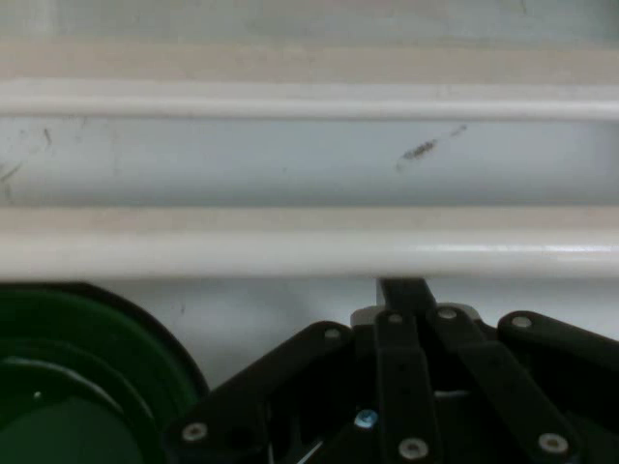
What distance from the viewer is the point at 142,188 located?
274 millimetres

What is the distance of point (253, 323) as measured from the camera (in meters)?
0.266

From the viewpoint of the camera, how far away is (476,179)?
283mm

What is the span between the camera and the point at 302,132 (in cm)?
27.9

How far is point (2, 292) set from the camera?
0.695 ft

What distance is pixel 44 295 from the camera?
21.3 centimetres

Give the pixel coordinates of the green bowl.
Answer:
(58,388)

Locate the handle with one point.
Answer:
[309,253]

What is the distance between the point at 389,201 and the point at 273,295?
7.1 centimetres

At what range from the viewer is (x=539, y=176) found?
285mm

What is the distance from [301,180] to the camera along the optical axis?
278mm

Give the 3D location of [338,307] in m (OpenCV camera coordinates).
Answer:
(0.013, 0.035, 0.266)

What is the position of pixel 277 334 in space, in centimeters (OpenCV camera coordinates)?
(-1.5, 4.7, 26.5)
